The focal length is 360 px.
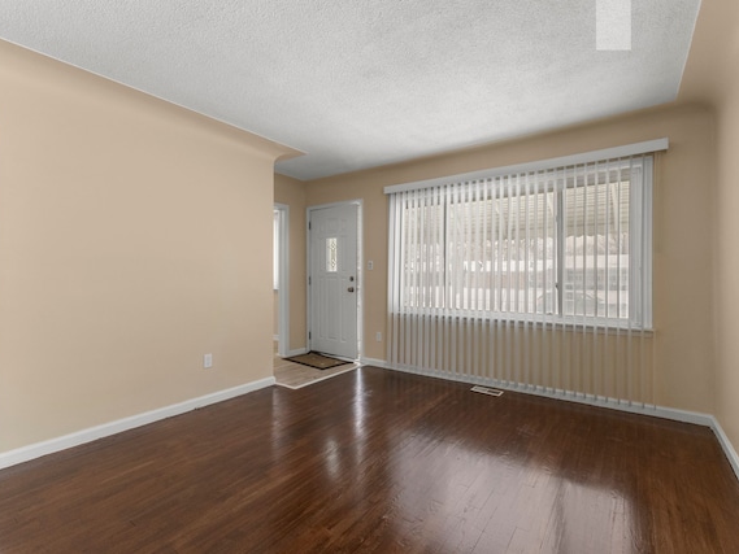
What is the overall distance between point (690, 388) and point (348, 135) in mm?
3611

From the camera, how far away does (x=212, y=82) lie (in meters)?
2.58

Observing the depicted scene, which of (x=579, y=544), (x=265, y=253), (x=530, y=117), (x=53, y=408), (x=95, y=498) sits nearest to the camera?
(x=579, y=544)

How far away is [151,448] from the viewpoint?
255 cm

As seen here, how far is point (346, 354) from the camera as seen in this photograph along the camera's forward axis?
16.5ft

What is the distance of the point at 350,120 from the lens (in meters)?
3.15

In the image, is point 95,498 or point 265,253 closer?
point 95,498

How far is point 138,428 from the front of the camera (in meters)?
2.87

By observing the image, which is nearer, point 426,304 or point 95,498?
point 95,498

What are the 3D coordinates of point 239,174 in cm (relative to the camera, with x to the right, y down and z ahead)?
(-127, -101, 365)

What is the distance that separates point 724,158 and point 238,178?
3.93 metres

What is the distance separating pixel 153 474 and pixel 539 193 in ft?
12.2

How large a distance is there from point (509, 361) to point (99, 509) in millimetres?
3308

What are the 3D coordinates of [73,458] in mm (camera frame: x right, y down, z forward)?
(-1893, 1167, 2411)

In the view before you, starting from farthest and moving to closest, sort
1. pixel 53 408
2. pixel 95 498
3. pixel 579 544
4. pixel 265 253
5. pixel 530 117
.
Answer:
pixel 265 253
pixel 530 117
pixel 53 408
pixel 95 498
pixel 579 544

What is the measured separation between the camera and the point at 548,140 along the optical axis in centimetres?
341

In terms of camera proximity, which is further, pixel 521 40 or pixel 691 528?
pixel 521 40

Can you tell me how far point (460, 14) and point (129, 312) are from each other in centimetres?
300

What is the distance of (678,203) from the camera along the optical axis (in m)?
2.81

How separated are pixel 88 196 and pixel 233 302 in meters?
1.42

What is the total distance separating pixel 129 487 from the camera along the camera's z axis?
209 centimetres

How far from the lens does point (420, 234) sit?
13.9 feet

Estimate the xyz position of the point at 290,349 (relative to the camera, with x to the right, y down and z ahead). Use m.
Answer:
(-1.11, 1.03, 5.22)
